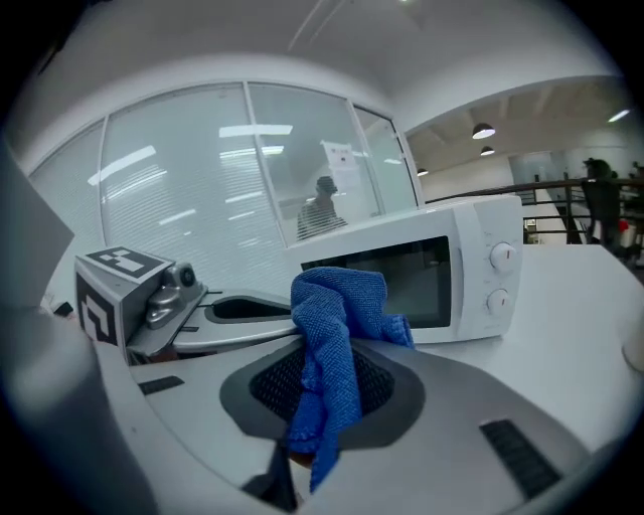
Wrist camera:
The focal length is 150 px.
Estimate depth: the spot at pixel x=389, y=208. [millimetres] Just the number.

1535

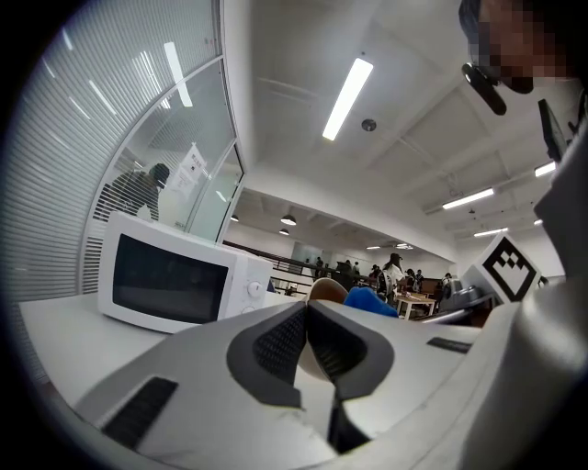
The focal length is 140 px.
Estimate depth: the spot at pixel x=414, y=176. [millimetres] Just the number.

2570

